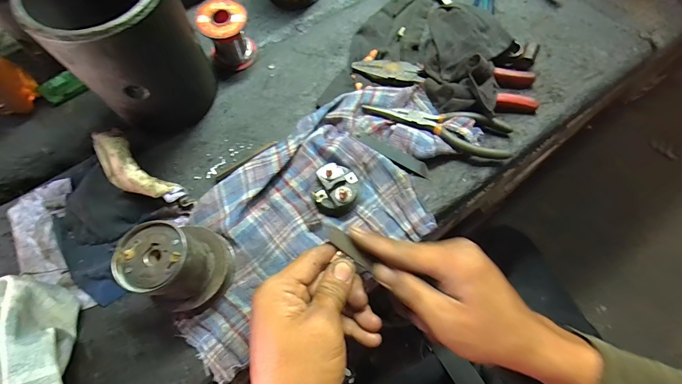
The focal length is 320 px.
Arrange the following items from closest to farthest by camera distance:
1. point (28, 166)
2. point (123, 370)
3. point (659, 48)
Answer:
point (123, 370) → point (28, 166) → point (659, 48)

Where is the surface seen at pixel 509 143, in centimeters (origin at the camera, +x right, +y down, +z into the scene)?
(17.7, -5.1, 33.8)

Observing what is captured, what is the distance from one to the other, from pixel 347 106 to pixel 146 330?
0.932 ft

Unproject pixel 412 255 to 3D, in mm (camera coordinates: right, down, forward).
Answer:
(54, 48, 245)

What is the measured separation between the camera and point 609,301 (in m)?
1.071

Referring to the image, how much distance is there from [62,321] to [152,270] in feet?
0.378

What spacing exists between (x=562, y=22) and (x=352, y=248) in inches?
15.72

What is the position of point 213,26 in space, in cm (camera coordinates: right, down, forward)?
(-13.4, -17.2, 33.1)

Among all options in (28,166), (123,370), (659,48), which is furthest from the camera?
(659,48)

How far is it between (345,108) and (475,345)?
245 millimetres

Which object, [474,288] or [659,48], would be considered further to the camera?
[659,48]

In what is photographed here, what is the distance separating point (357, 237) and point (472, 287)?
9.1 cm

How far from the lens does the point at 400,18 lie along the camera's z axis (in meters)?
0.406

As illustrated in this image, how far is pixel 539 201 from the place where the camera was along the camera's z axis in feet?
3.735

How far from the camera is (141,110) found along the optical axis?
0.987ft

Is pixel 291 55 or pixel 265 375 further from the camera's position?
pixel 291 55

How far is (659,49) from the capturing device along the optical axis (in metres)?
0.394

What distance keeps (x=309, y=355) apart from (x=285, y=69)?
1.004 feet

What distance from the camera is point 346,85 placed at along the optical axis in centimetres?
36.5

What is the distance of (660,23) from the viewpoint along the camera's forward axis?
397 mm

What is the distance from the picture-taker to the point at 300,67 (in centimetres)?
37.7

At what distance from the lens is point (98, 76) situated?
25.7 centimetres

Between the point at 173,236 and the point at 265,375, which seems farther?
the point at 173,236
